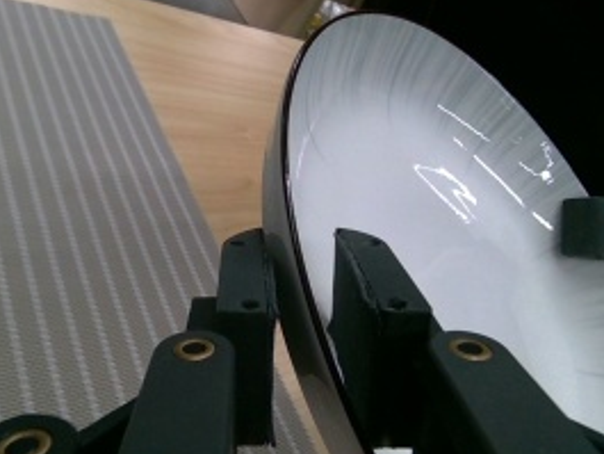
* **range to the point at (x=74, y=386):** 21 cm
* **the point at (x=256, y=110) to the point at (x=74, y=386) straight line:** 31 cm
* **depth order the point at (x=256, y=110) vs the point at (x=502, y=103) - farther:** the point at (x=256, y=110)
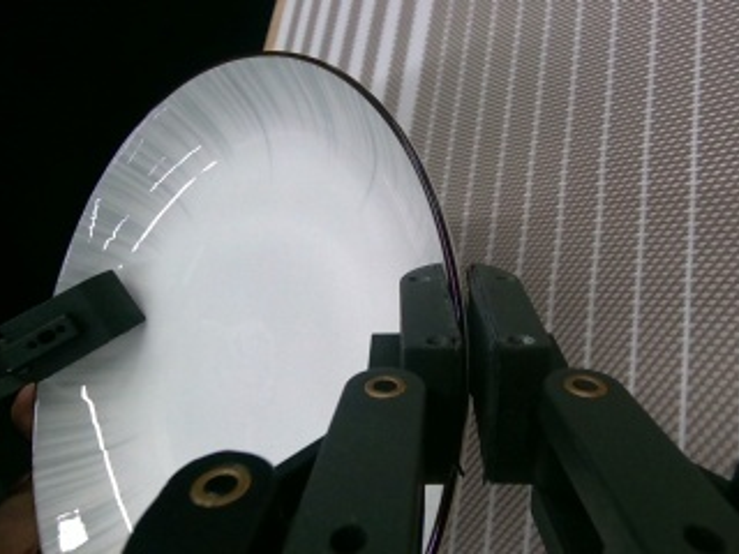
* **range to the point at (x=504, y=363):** 7 cm
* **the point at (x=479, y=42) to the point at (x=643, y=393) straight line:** 15 cm
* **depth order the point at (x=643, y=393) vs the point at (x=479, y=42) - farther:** the point at (x=479, y=42)
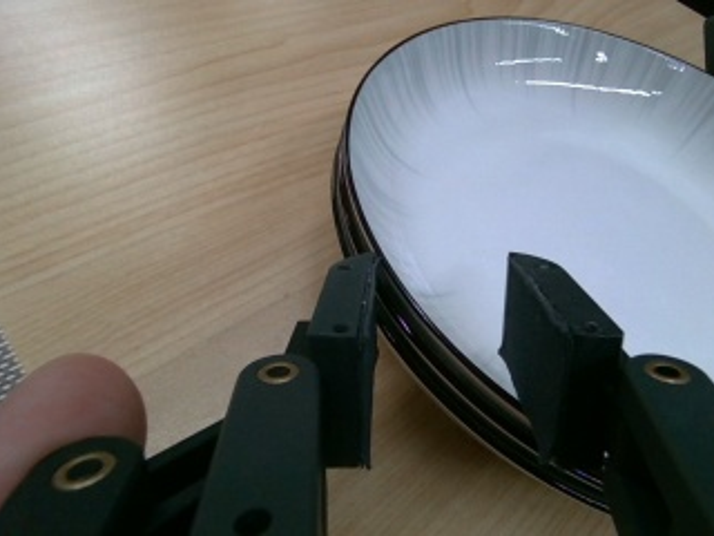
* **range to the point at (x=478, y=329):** 12 cm
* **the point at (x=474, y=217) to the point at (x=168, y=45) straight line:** 16 cm
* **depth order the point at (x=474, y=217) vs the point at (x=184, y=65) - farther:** the point at (x=184, y=65)
